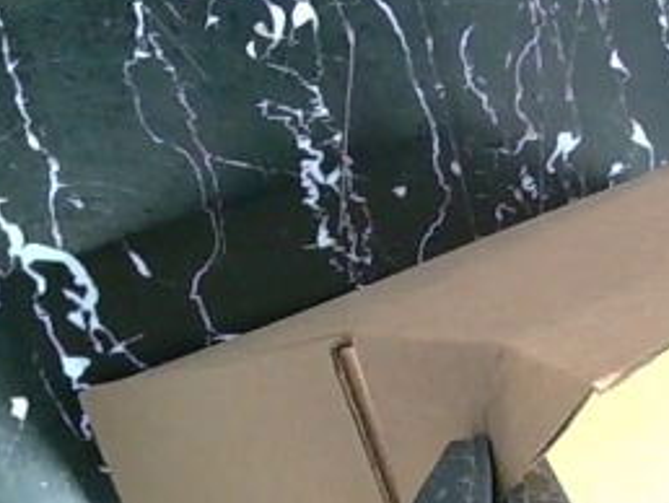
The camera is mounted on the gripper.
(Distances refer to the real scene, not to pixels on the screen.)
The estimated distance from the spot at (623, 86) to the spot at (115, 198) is 0.224 m.
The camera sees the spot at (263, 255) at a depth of 0.373 m.
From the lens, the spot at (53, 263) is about 0.346 m away.
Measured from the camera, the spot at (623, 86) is 0.441 m away.
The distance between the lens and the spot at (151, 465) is 0.296 m.
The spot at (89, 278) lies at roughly 0.350 m from the camera.
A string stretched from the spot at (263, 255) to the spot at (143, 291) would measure 0.043 m.
